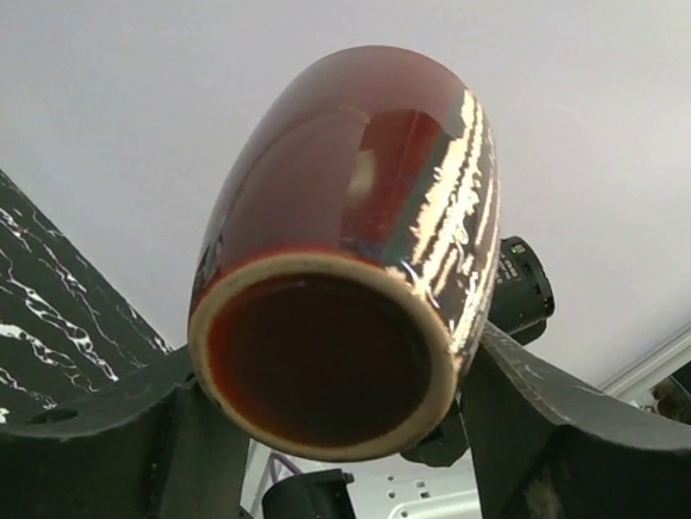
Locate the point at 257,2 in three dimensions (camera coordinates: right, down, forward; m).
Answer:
(-0.105, -0.308, 0.652)

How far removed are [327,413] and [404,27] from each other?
634 mm

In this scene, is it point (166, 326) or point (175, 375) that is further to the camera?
point (166, 326)

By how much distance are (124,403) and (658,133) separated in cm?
73.5

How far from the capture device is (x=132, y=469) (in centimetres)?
6.6

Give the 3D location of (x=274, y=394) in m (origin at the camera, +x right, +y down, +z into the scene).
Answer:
(-0.012, 0.023, 0.093)

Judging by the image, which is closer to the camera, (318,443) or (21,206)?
(318,443)

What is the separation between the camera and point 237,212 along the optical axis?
0.313 feet

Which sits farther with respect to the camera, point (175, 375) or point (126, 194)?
point (126, 194)

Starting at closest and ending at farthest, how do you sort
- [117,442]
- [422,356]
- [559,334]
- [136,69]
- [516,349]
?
[117,442] < [422,356] < [516,349] < [136,69] < [559,334]

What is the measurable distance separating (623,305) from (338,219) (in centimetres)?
73.9

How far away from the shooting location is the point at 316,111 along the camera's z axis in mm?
109

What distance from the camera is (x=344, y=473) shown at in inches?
18.59

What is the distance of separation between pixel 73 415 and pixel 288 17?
656mm

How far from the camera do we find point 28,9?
67.0cm

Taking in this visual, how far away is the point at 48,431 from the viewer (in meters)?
0.064

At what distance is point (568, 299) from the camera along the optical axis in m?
0.724

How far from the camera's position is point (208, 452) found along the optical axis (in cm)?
9.7

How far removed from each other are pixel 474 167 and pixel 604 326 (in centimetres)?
71.0

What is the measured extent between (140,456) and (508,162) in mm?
668

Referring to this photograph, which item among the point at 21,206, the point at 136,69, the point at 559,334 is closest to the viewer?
the point at 21,206

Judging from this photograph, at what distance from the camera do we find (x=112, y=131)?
698mm

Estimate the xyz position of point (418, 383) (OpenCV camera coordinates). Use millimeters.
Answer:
(12, 20, 89)
